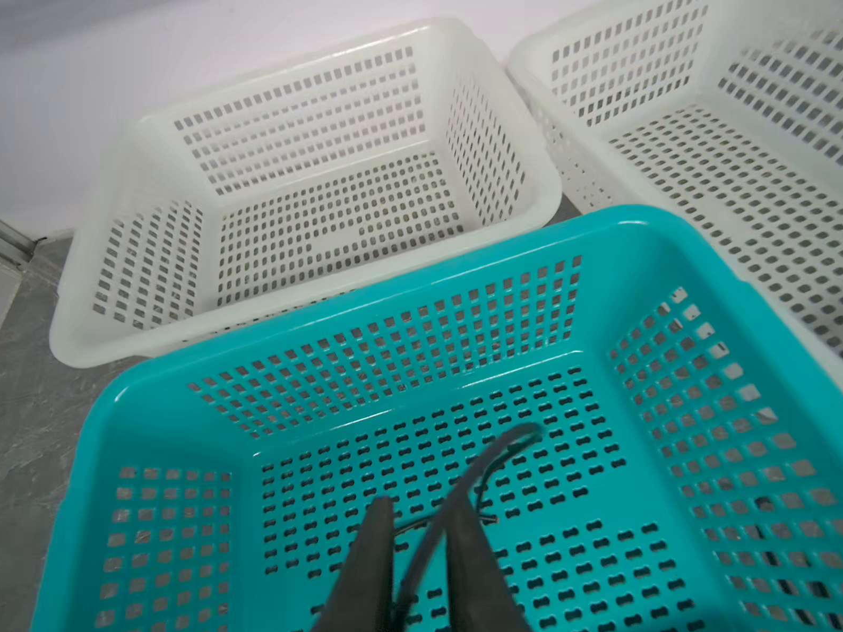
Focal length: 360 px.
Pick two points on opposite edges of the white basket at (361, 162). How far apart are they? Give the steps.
Physical size ≈ 35.5 cm
Edge pixels: (67, 260), (524, 107)
Apparent size = √((524 − 67)² + (260 − 107)²) = 482 px
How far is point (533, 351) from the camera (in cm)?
26.6
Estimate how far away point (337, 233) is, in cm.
37.2
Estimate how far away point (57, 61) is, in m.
0.34
